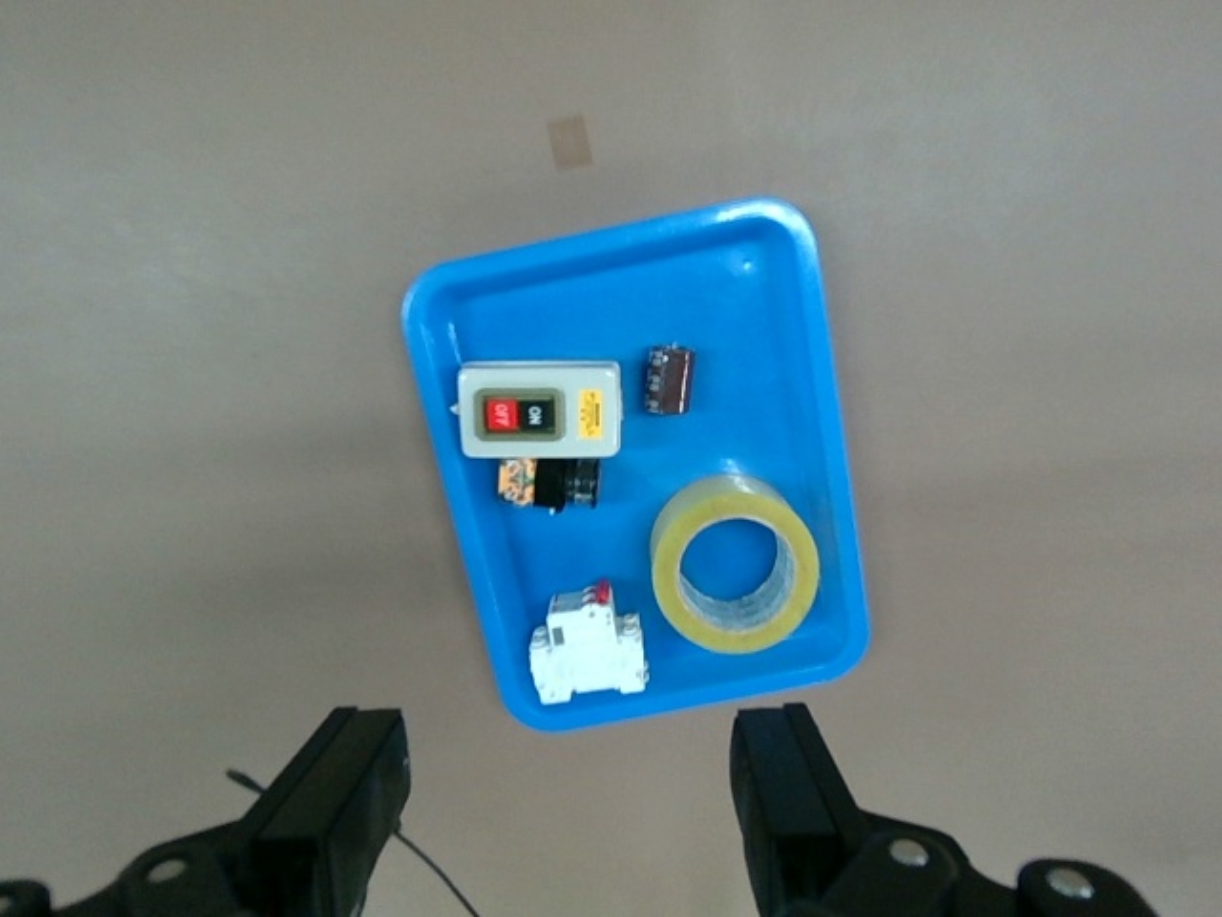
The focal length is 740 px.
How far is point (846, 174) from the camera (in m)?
0.468
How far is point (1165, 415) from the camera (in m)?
0.505
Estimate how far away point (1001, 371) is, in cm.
49.8
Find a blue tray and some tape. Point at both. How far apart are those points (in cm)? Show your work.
Blue tray: at (718, 277), depth ≈ 48.2 cm
Tape: at (753, 621), depth ≈ 49.9 cm
Difference in the image plane ≈ 22.9 cm
Depth difference = 49.9 - 48.2 = 1.7 cm
Distance = sqrt(difference in the image plane^2 + depth difference^2) = sqrt(22.9^2 + 1.7^2) = 23.0 cm
